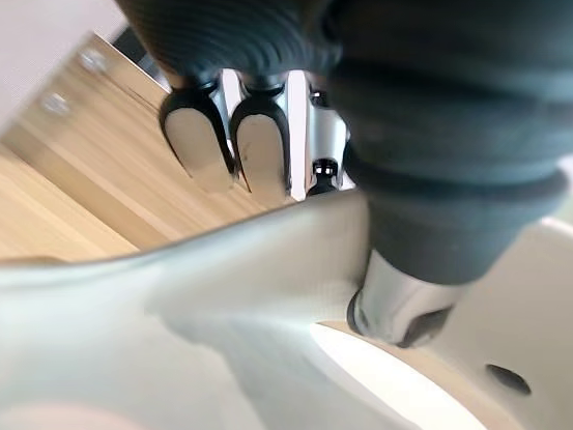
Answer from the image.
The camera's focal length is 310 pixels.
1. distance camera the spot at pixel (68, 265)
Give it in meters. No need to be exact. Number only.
0.13
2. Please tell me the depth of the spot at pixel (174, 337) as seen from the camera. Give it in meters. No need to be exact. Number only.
0.08
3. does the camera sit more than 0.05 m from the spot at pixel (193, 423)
Yep
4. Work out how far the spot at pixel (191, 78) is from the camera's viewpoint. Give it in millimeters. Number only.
80
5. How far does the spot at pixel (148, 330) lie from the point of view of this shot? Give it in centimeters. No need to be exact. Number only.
8
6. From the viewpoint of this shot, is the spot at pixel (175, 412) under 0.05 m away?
Nope
